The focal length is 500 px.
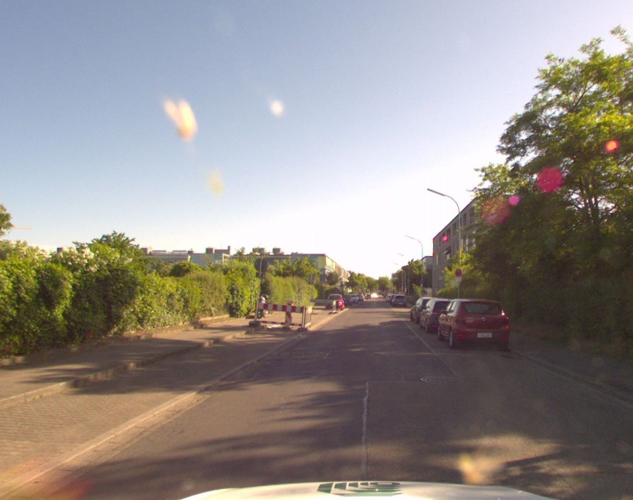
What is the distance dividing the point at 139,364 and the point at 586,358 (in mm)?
10208

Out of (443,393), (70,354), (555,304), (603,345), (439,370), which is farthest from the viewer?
(555,304)

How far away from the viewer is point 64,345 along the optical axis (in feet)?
37.9

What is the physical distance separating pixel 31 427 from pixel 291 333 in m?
14.8

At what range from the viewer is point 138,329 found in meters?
15.5

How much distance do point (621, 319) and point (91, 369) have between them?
11.6 meters

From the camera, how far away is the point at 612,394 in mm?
7925

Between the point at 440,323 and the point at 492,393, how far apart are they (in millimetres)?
9581

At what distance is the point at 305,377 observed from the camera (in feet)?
31.1

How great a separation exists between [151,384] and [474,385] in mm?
5568

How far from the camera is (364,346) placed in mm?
14962

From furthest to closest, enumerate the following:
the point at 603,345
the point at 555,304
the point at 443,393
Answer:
1. the point at 555,304
2. the point at 603,345
3. the point at 443,393

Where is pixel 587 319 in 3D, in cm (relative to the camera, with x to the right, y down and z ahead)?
(762, 194, 1350)

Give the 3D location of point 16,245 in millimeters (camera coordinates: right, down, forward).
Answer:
(-22131, -161, 39448)

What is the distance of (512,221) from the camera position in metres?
16.7

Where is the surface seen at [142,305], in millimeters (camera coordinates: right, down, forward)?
(-5175, 1687, 15531)

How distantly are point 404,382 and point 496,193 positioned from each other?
65.7ft

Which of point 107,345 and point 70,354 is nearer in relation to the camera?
point 70,354

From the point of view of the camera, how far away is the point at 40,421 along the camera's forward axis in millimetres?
6282

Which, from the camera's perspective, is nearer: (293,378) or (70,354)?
(293,378)

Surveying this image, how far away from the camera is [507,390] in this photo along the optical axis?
8006mm

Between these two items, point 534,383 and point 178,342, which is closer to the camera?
point 534,383

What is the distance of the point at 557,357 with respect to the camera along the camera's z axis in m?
12.0
